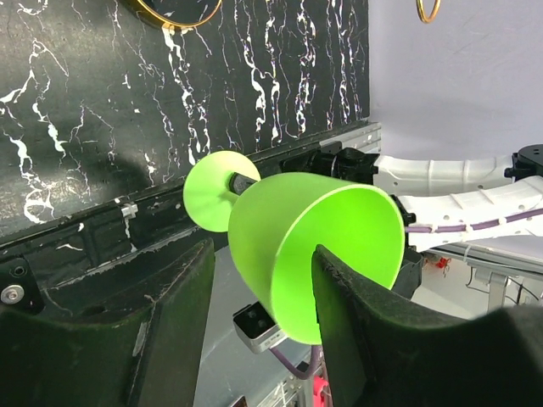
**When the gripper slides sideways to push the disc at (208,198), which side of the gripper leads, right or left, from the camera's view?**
left

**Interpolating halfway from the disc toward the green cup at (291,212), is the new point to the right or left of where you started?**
right

